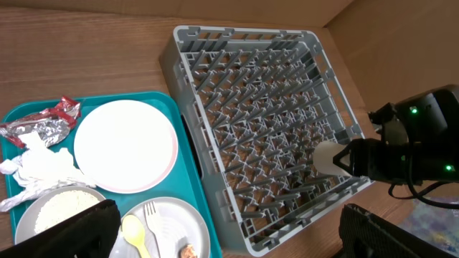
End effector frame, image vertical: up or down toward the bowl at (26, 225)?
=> down
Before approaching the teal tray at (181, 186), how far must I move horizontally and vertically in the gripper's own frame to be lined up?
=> 10.3 centimetres left / 25.0 centimetres down
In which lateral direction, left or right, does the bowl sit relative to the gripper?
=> left
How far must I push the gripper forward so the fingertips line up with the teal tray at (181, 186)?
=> 31.5 centimetres
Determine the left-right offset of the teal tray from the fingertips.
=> 10.3 centimetres left
